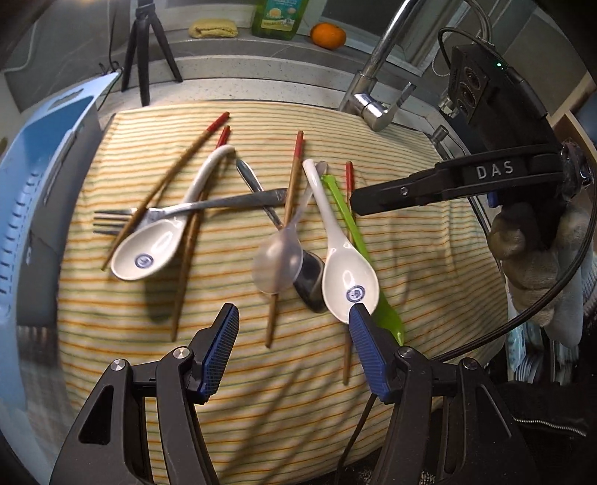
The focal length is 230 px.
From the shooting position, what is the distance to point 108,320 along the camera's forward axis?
0.401ft

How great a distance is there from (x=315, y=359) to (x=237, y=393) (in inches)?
2.42

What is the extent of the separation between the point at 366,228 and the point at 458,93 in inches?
6.35

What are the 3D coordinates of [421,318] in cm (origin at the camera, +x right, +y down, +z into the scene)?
(12.3, 6.7, 19.1)

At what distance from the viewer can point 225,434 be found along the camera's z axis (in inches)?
4.53

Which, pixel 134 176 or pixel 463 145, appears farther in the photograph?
pixel 463 145

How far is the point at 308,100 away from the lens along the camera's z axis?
36.4 centimetres

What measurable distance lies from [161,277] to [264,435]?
14.0 cm

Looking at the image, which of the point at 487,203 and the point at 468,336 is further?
the point at 487,203

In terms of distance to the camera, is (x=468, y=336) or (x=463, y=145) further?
(x=463, y=145)

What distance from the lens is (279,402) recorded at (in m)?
0.135

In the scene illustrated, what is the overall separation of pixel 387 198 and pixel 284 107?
8.75 inches

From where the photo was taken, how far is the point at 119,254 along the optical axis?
125 millimetres

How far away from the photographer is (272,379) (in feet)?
0.464

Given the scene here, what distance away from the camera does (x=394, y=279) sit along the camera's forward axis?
201 mm

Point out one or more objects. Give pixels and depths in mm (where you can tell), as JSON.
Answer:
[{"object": "blue rack", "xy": [33, 194]}, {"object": "striped cloth", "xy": [410, 261], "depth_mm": 216}]

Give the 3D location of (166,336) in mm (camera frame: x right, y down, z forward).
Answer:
(-89, 62, 134)

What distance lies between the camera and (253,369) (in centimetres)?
14.1
